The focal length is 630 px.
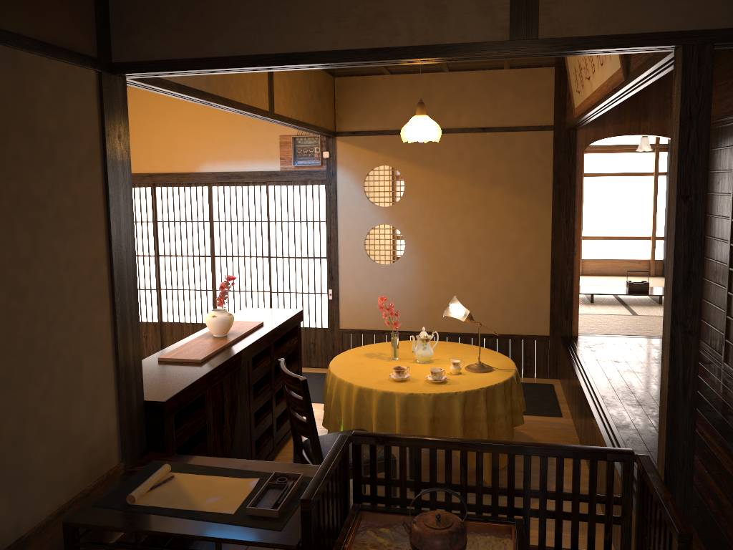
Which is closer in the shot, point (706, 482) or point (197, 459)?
point (197, 459)

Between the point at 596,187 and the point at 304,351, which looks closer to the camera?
the point at 304,351

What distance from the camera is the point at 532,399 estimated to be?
5.73m

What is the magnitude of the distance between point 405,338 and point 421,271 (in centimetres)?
73

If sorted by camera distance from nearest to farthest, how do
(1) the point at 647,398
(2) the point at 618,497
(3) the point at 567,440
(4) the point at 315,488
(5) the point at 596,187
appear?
(4) the point at 315,488
(2) the point at 618,497
(1) the point at 647,398
(3) the point at 567,440
(5) the point at 596,187

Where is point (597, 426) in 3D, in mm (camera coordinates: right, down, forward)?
(1456, 1071, 4002)

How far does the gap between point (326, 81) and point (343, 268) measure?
6.17 feet

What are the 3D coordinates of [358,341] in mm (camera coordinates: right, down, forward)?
(-87, 899, 6685)

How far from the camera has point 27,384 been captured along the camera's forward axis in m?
2.25

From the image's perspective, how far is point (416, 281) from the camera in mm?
6498

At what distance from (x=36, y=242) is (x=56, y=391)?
0.57 metres

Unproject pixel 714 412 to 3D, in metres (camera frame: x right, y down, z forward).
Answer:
(2.29, 1.02, 4.18)

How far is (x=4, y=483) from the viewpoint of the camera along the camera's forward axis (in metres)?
2.15

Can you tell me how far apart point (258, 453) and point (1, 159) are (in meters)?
2.69

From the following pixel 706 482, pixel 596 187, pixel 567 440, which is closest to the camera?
pixel 706 482

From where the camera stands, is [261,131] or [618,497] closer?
[618,497]

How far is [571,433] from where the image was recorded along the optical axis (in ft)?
16.3

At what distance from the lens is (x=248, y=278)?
8.92 metres

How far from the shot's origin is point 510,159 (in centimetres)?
618

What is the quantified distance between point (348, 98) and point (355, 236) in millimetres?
1402

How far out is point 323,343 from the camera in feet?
22.3

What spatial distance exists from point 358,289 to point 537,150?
7.46ft

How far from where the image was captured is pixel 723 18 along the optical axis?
2.23 metres
